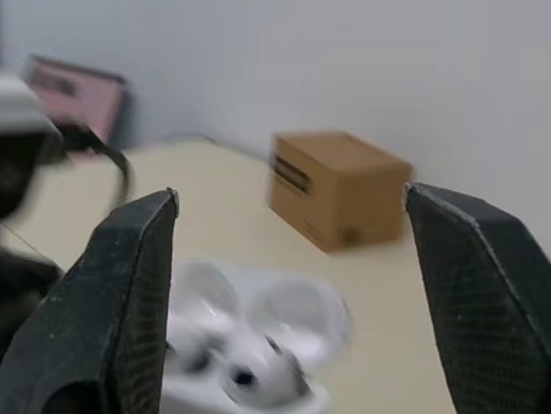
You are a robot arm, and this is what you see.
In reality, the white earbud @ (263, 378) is 0.02 meters wide.
